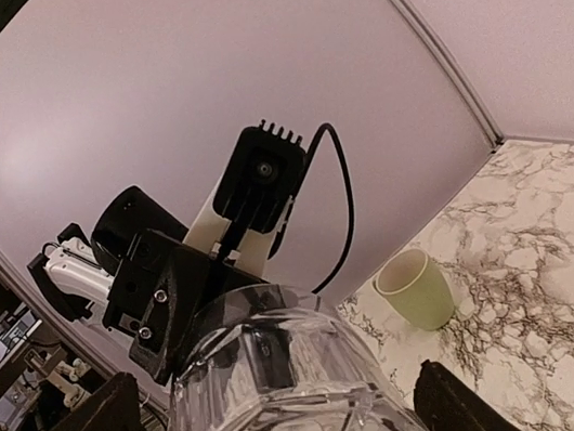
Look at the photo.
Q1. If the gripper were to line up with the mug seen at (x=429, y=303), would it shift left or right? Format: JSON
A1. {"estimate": "right"}

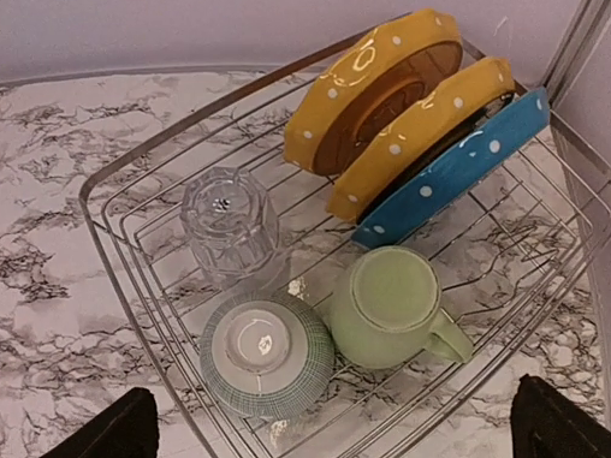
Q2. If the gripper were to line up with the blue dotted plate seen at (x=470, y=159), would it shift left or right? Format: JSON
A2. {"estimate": "right"}

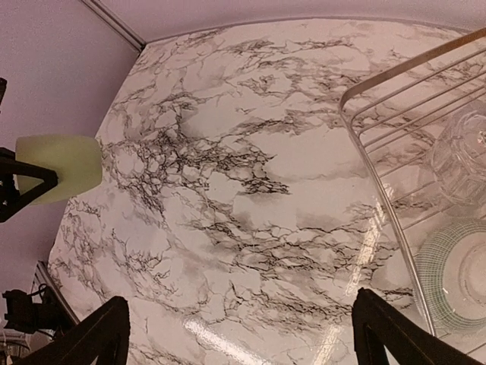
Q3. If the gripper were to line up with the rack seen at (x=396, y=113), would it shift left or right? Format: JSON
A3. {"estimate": "right"}

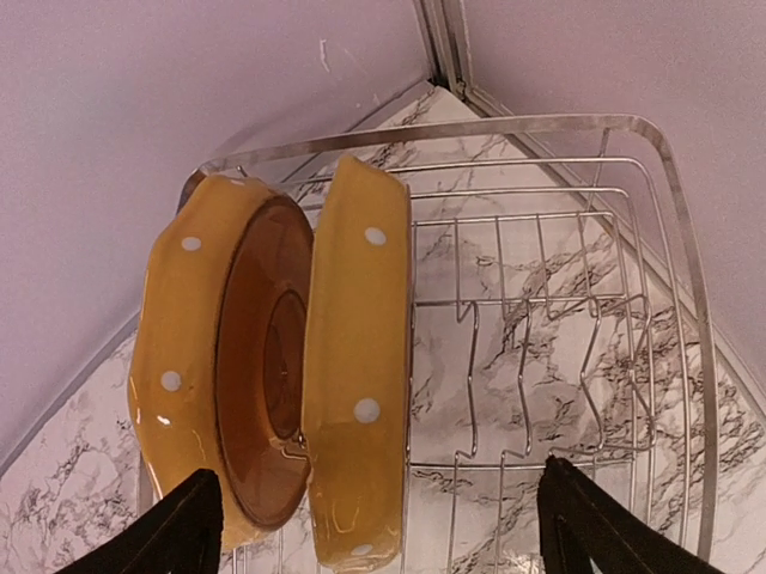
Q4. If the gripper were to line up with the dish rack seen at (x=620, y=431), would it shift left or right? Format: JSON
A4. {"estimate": "right"}

